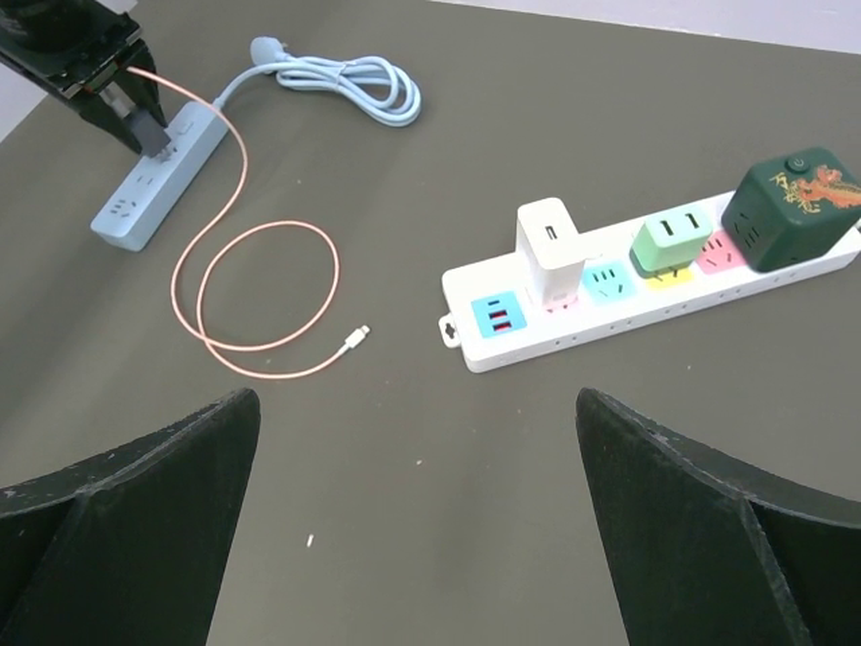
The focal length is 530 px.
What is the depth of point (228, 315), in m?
0.45
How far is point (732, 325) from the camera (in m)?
0.39
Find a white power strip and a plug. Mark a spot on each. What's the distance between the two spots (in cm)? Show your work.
White power strip: pixel (156, 182), depth: about 49.4 cm
Plug: pixel (552, 249), depth: about 34.1 cm
Offset in the image plane: about 34.8 cm
Depth offset = 49.4 - 34.1 = 15.3 cm
Distance = sqrt(offset in the image plane^2 + depth offset^2) = sqrt(34.8^2 + 15.3^2) = 38.0 cm
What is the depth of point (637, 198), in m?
0.45
